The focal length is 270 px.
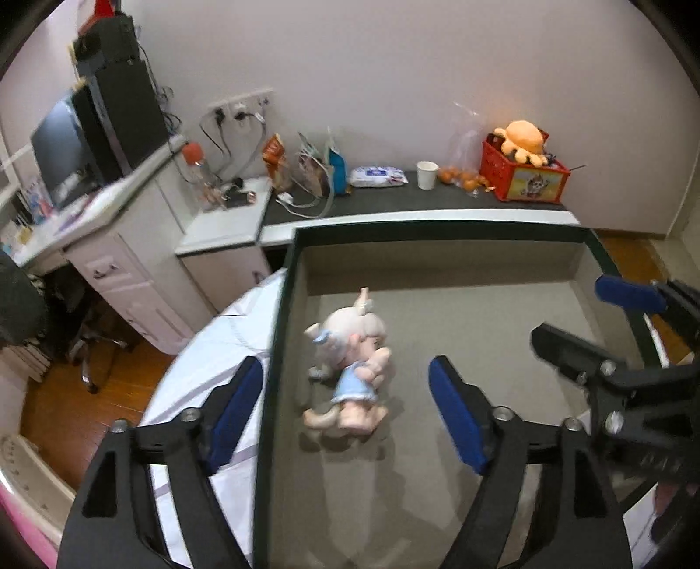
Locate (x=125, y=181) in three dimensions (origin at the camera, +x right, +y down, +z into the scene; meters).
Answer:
(-0.609, -0.296, 0.524)

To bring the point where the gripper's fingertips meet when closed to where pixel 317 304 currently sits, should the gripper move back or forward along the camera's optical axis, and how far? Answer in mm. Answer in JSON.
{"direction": "forward", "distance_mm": 83}

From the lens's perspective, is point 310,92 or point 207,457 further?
point 310,92

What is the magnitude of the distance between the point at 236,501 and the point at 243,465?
2.8cm

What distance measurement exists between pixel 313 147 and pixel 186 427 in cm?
88.4

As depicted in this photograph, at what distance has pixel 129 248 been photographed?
0.540 meters

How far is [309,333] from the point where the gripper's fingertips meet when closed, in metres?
0.021

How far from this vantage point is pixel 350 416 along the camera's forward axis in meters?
0.123

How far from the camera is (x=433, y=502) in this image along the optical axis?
116 mm

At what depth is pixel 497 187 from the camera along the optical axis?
0.820 m

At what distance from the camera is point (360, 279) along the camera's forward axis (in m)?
0.220

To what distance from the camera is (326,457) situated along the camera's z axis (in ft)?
0.465

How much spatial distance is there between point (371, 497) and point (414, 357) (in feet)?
0.327

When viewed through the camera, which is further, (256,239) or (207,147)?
(207,147)

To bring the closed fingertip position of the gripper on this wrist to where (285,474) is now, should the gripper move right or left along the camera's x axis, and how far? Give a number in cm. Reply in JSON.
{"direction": "left", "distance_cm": 3.2}

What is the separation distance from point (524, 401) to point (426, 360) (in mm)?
81

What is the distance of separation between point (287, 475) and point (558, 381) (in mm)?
200

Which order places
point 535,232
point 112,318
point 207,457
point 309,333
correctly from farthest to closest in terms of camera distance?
point 112,318 → point 535,232 → point 309,333 → point 207,457

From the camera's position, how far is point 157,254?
66.0cm

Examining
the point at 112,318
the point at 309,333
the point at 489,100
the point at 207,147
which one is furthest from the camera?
the point at 112,318

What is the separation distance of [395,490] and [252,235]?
2.410ft

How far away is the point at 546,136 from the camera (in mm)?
740

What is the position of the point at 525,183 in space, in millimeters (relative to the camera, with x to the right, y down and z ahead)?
(646, -369, 745)

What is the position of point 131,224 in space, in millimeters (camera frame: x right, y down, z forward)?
(-570, -171, 547)

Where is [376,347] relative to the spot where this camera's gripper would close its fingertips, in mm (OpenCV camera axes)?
(18, -2, 16)

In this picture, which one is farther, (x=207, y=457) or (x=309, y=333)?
(x=309, y=333)

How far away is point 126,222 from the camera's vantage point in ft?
1.721
